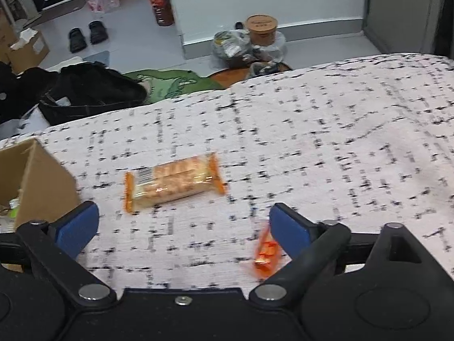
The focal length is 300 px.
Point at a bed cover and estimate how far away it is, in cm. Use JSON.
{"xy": [368, 142], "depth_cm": 27.9}
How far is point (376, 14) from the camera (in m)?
1.091
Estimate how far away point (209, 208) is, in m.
0.288
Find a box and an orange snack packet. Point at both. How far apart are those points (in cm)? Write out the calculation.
Box: pixel (19, 161), depth ~ 28.8 cm
Orange snack packet: pixel (171, 181), depth ~ 29.6 cm
Difference across the image ~ 16.5 cm
Depth difference = 29.6 - 28.8 = 0.8 cm
Straight-line distance = sqrt(difference across the image**2 + depth difference**2) = sqrt(16.5**2 + 0.8**2) = 16.5 cm
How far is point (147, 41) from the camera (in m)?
1.586
